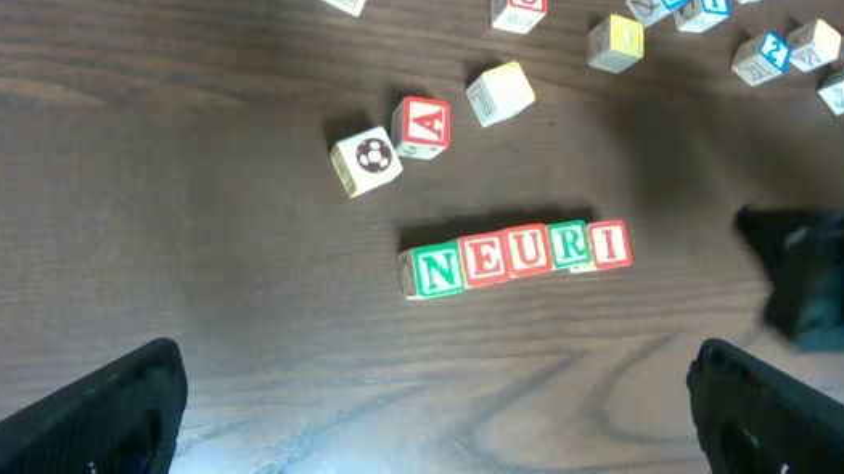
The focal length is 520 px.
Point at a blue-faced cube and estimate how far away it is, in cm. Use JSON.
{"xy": [762, 55], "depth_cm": 43.5}
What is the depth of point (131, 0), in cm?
30.7
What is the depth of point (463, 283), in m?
0.306
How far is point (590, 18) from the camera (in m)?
0.421
